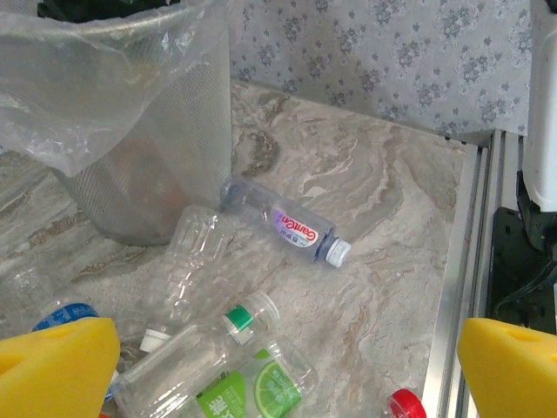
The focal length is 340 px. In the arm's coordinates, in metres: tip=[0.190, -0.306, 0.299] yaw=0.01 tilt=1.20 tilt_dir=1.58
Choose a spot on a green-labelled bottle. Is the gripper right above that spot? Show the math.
Green-labelled bottle: at (248, 393)
Spot straight below the gripper: below the image
Offset right in the image: about -0.031 m
Offset up in the image: about 0.044 m
Image right, in the arm's axes = (cos(yaw), sin(yaw)) = (cos(0.01), sin(0.01)) = (1.000, 0.010)
Image up, in the arm's axes = (-sin(yaw), cos(yaw)) = (-0.010, 1.000)
Move = offset right * image right + offset up * image up = -0.031 * (1.000, 0.010) + 0.044 * (-0.010, 1.000) = (-0.031, 0.044) m
Target = tip + move = (0.190, -0.306) + (-0.031, 0.044) = (0.159, -0.262) m
Length of the move = sqrt((-0.031)^2 + 0.044^2) = 0.054 m
Lined up (within 0.02 m)? 0.054 >= 0.02, so no
